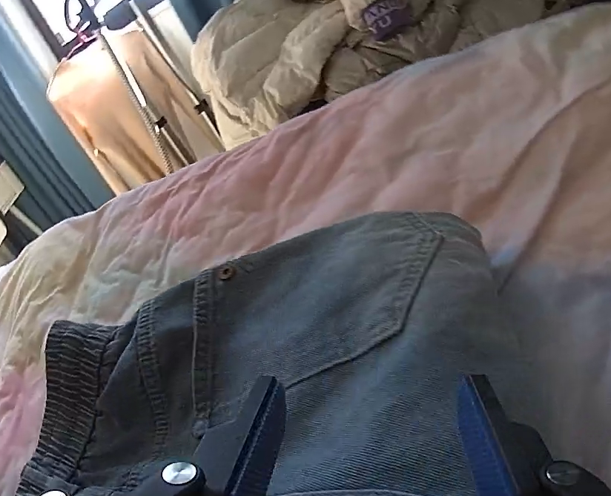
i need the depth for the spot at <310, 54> approximately 93.7 centimetres
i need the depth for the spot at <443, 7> approximately 83.7 centimetres
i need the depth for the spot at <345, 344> approximately 22.2 centimetres
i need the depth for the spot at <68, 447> approximately 27.4 centimetres
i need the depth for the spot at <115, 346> approximately 30.7 centimetres
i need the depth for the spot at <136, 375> approximately 28.5 centimetres
